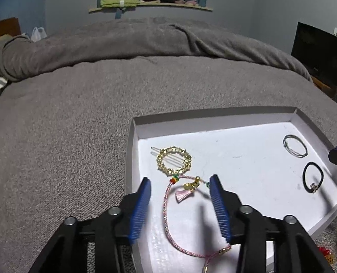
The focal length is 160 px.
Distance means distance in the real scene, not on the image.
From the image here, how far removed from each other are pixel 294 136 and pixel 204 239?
0.23 m

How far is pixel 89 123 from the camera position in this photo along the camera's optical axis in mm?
235

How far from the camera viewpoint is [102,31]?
0.61 m

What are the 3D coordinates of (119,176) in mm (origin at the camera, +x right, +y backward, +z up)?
(-56, -168, -44)

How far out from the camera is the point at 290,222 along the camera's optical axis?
0.06 metres

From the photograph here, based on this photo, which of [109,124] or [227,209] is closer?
[227,209]

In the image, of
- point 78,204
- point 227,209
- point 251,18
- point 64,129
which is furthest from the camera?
point 251,18

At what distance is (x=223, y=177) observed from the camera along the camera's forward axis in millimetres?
163

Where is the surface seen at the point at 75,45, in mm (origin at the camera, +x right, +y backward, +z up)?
(-382, -476, 370)

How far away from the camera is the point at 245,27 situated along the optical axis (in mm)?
1762

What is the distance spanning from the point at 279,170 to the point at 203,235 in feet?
0.43

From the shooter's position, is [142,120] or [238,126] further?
[238,126]

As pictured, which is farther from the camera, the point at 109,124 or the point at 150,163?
the point at 109,124

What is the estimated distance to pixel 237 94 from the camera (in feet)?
1.02

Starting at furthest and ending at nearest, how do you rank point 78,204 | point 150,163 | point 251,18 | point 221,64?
1. point 251,18
2. point 221,64
3. point 150,163
4. point 78,204

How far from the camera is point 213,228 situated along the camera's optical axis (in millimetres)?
122

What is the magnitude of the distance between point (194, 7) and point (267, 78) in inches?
75.93

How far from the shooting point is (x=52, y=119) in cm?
24.4

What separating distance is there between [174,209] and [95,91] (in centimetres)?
30.6

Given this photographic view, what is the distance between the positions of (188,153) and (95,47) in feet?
1.84

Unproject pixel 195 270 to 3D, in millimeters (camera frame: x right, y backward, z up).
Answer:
(20, -93, -111)

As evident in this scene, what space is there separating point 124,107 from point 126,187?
18.0 centimetres

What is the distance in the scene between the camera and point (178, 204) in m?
0.14
